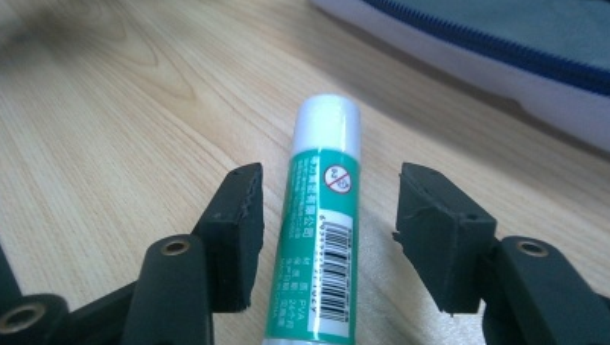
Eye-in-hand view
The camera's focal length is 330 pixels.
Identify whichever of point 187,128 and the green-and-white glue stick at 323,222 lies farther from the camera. Point 187,128 is further.
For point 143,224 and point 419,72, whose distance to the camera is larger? Point 419,72, I'd say.
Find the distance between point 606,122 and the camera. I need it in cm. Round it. Estimated at 11 cm.
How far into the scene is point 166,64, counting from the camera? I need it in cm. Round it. 18 cm from the camera.
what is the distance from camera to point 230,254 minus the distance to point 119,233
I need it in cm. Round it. -6 cm, approximately.
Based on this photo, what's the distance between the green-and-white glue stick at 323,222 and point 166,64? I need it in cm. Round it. Approximately 14 cm.
